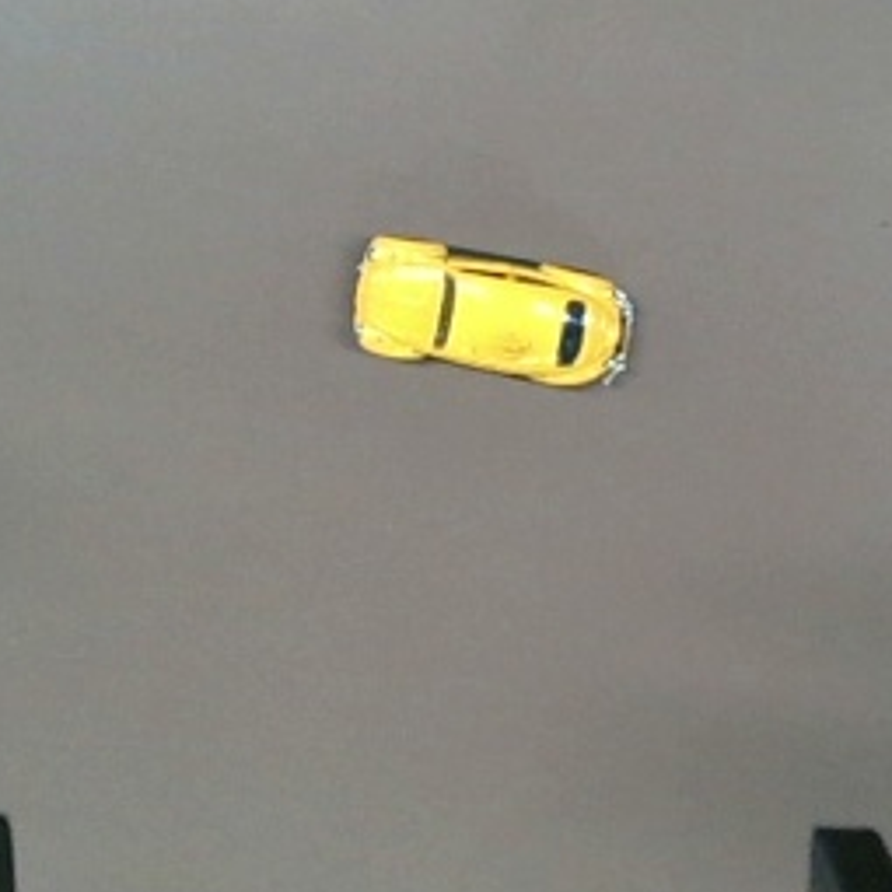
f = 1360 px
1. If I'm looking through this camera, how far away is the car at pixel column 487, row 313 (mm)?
approximately 516mm
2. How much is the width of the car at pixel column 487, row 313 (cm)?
approximately 4.3cm
